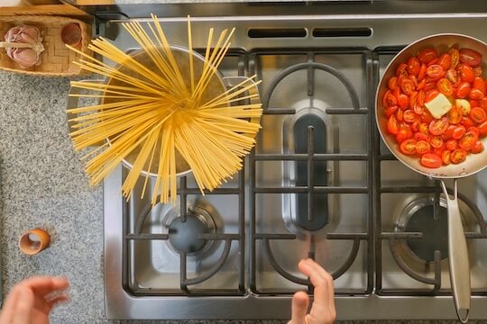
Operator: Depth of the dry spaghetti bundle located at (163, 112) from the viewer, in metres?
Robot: 0.863
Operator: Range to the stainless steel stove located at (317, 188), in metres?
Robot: 0.978
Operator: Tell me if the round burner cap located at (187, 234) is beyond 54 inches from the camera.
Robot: No.
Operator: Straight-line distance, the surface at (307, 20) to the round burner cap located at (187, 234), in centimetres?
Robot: 44.6
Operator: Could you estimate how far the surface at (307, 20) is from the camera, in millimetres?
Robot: 990
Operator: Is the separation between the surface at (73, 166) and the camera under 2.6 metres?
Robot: Yes.
